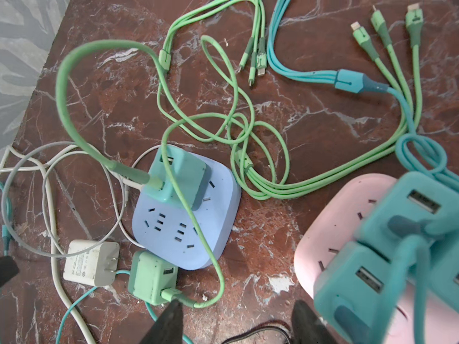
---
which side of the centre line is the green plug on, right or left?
Right.
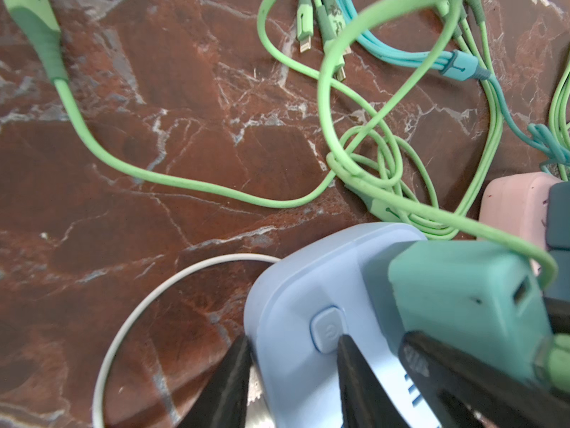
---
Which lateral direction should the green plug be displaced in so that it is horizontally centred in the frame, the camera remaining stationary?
Right.
